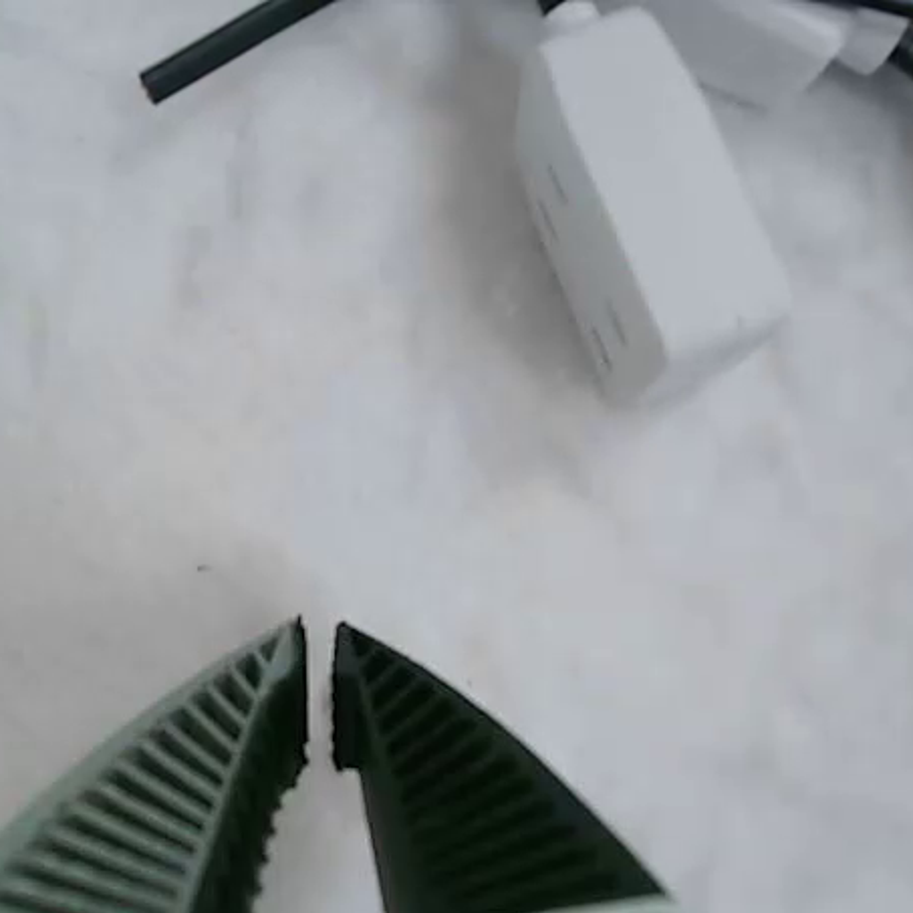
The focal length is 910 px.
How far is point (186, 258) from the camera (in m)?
0.16
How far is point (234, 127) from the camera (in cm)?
16.1
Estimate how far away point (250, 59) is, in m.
0.16
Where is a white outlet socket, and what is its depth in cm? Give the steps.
Pixel: (647, 200)
Opposite edges: (540, 235), (727, 150)
Size in the image = sqrt((727 - 540)^2 + (235 - 150)^2) = 205 px
Actual size ≈ 3.1 cm
Distance from the camera = focal length * actual size / size in the image = 910 * 3.1 / 205 = 13.8 cm
